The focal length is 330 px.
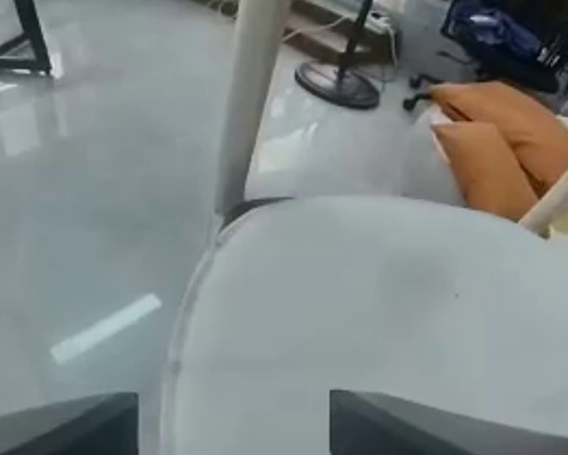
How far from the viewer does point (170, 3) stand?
2.10 meters

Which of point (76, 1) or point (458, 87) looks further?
point (76, 1)

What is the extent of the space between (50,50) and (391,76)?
1.95m

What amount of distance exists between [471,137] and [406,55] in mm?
1656

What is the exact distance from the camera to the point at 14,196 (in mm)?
738

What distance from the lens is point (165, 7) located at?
1989 mm

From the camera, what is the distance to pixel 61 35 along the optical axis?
1426 millimetres

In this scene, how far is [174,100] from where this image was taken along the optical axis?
119.7 cm

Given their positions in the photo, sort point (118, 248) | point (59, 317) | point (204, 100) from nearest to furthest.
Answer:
point (59, 317) → point (118, 248) → point (204, 100)

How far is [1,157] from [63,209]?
351mm

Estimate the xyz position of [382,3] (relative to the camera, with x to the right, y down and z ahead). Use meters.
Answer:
(0.786, -1.705, 2.218)

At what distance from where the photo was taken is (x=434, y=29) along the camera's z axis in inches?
76.57

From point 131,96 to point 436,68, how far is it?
1.77 metres

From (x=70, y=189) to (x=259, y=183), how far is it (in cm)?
56.1

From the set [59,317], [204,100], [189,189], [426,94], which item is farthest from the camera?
[426,94]

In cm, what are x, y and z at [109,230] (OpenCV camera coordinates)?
(-43.9, 0.8, 75.9)

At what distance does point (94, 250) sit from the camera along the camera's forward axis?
2.337 feet

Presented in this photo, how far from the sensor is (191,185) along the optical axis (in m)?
0.93

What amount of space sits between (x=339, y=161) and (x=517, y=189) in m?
0.60

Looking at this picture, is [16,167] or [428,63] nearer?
[16,167]

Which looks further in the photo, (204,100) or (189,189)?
(204,100)

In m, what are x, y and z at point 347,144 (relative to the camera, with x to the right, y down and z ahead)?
(0.256, -0.330, 1.283)

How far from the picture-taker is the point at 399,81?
76.53 inches
